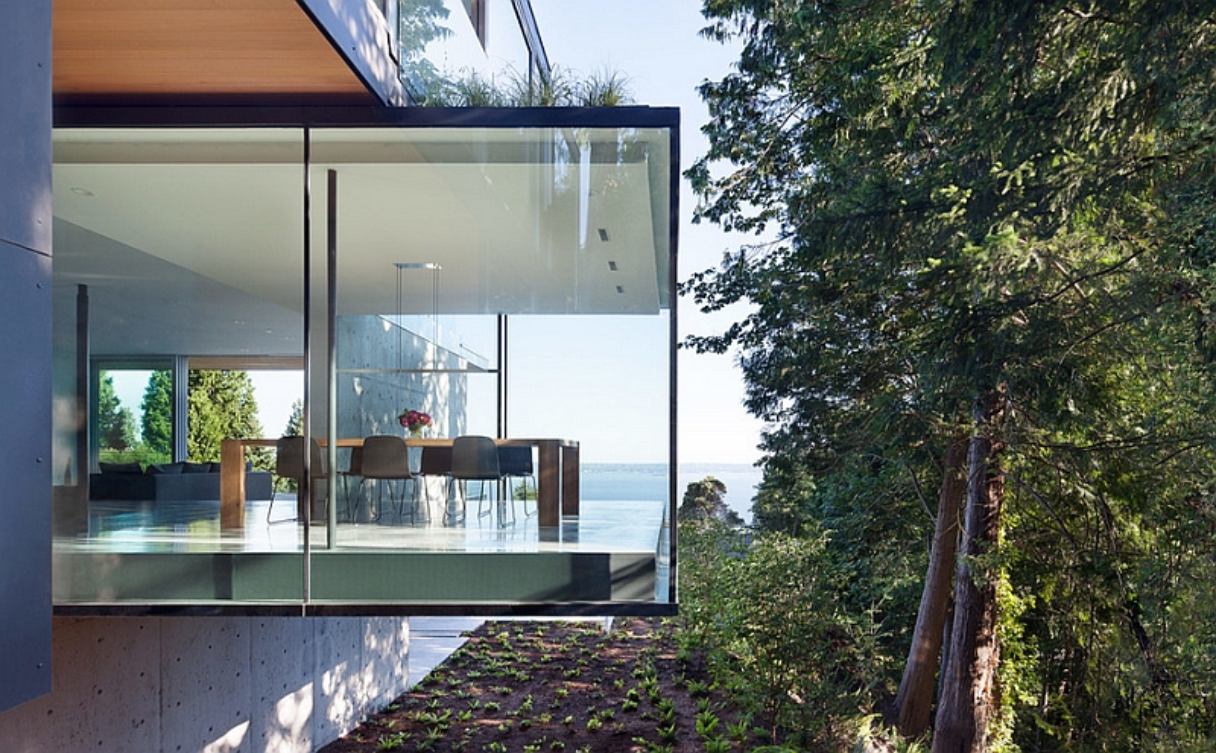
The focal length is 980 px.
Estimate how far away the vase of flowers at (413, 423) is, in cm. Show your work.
Opposite edges: (398, 422), (433, 422)
Physical size: about 18.6 cm
Size in the image = 433 - 398 = 35 px
Depth = focal length * physical size / size in the image = 980 * 18.6 / 35 = 520.8 cm
